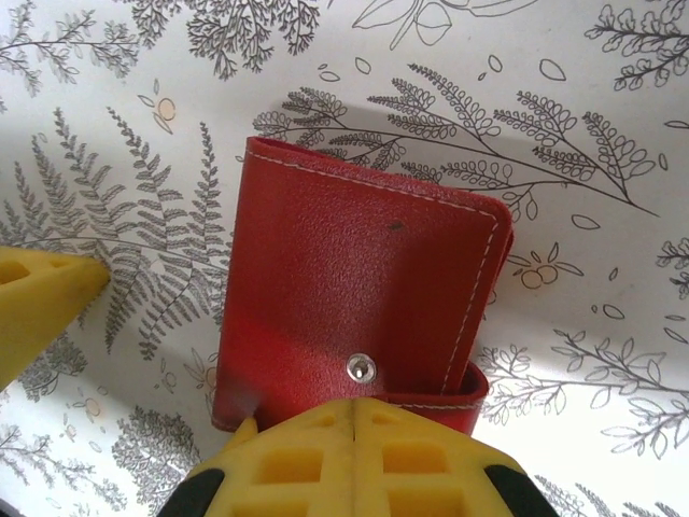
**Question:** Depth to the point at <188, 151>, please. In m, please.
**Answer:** 0.143 metres

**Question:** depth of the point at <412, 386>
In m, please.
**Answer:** 0.106 metres

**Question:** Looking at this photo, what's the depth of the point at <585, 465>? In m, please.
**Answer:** 0.114 metres

